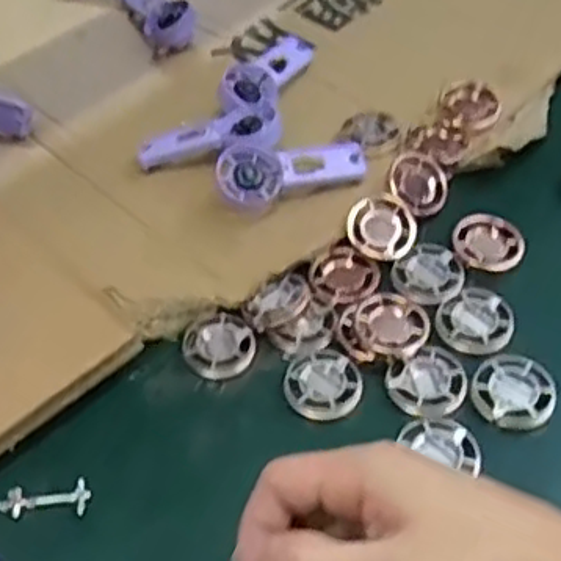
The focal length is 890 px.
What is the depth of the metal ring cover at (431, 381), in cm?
45.6
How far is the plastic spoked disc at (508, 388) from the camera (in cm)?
44.9
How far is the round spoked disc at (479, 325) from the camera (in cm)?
48.3
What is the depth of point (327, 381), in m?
0.463
